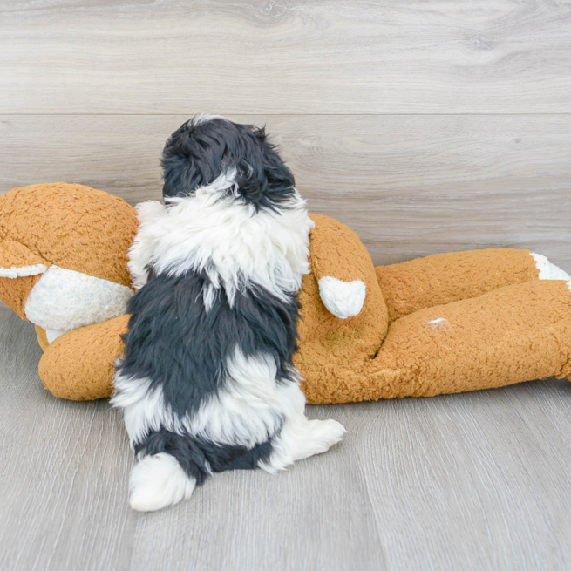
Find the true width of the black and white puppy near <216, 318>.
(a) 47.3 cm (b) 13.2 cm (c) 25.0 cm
(b)
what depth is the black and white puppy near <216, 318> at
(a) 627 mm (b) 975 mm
(a)
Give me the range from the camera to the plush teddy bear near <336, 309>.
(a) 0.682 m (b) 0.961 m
(a)
